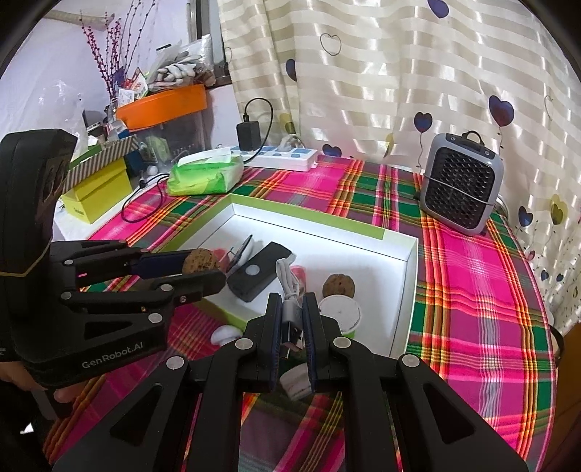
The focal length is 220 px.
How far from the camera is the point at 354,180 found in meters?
0.396

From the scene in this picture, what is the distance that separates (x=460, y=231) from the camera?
0.262 meters

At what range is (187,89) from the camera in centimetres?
41.4

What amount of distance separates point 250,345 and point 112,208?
51.8cm

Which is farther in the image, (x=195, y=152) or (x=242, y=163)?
(x=195, y=152)

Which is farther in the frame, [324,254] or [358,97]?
[358,97]

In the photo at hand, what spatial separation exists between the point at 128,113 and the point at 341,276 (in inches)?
25.06

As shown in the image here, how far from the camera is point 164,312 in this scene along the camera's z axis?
0.321ft

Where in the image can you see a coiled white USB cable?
[288,291]

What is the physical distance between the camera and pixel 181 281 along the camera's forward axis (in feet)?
0.410

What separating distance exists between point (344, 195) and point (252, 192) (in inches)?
5.96

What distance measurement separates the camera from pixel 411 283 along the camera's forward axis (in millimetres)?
179

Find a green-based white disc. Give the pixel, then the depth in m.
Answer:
[340,311], 0.154 m

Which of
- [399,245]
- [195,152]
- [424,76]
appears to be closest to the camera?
[399,245]

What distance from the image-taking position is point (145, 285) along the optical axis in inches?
8.71

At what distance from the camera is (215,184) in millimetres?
348

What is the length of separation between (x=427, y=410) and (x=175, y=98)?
0.621m

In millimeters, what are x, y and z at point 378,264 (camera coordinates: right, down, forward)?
(96, 23, 228)

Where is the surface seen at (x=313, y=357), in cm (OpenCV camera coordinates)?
(0.9, 4.1, 7.2)
